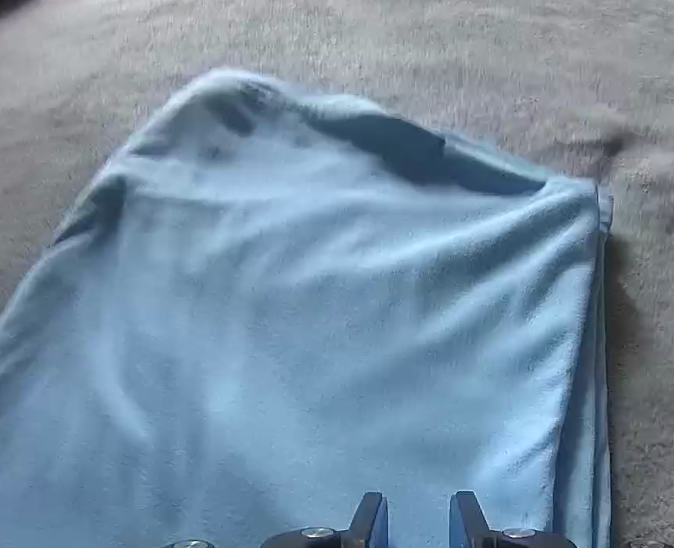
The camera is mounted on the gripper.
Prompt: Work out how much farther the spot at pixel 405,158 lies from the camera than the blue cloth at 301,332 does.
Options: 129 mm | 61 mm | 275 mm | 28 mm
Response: 61 mm

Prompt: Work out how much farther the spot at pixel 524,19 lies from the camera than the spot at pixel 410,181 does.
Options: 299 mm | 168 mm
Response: 168 mm

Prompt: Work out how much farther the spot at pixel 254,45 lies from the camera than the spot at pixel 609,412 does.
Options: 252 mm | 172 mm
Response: 172 mm

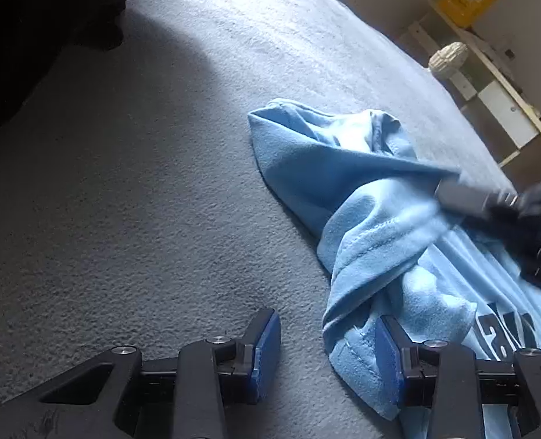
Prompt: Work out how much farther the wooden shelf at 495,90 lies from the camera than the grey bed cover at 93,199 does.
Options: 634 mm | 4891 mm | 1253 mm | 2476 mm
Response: 1253 mm

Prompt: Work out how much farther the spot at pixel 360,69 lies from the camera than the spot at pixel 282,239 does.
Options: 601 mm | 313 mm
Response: 313 mm

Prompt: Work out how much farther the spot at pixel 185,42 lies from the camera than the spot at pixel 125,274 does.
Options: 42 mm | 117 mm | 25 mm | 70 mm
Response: 117 mm

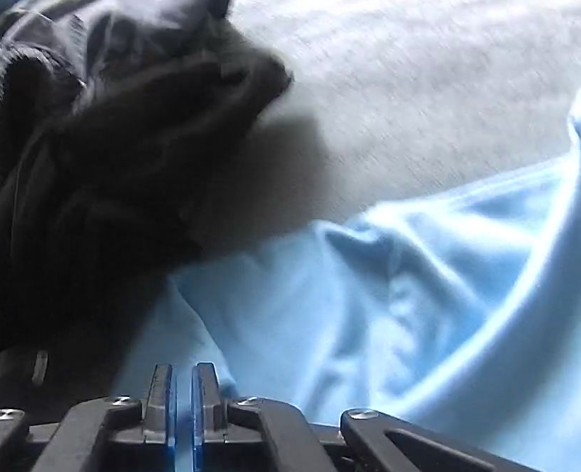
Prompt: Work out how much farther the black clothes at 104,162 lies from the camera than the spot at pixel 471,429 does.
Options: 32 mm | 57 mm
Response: 57 mm

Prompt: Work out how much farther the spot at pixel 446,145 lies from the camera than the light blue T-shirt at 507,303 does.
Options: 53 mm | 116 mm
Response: 53 mm

